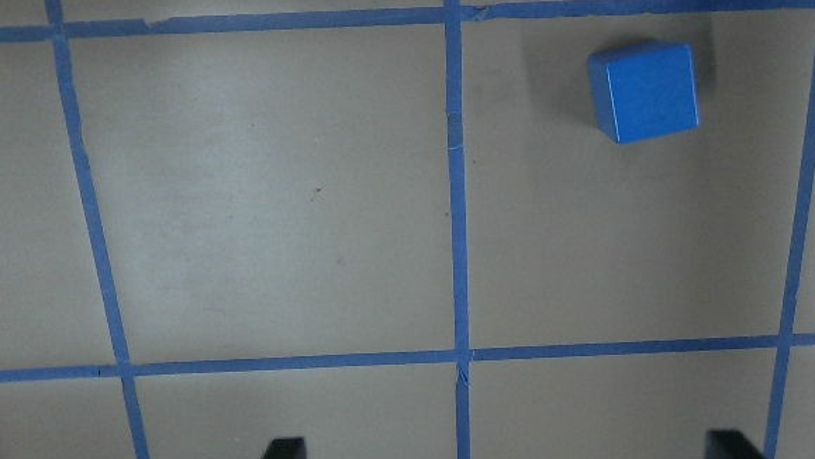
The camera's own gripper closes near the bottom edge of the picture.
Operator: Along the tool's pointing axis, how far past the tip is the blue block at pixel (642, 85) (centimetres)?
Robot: 22.7 cm or so.
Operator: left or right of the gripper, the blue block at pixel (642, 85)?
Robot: Right.
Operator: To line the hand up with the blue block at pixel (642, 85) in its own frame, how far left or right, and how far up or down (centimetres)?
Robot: It's 9.5 cm to the right and 10.6 cm up in the gripper's frame.
